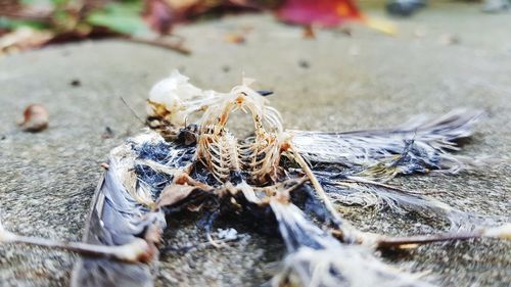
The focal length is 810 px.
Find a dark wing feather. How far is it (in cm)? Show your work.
Position in the image: (392, 146)
Endpoints: (300, 152), (470, 134)
Size in the image = sqrt((470 - 300)^2 + (152 - 134)^2) = 171 px
Actual size: about 6.0 cm
Depth = focal length * actual size / size in the image = 810 * 6.0 / 171 = 28.4 cm
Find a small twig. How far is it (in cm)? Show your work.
Position in the image: (159, 44)
Endpoints: (122, 38), (190, 51)
Size in the image = sqrt((190 - 122)^2 + (51 - 38)^2) = 69 px
Actual size: about 4.1 cm
Depth = focal length * actual size / size in the image = 810 * 4.1 / 69 = 48.1 cm
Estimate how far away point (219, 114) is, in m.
0.270
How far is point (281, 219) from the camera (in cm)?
24.3
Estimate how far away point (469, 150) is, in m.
0.303
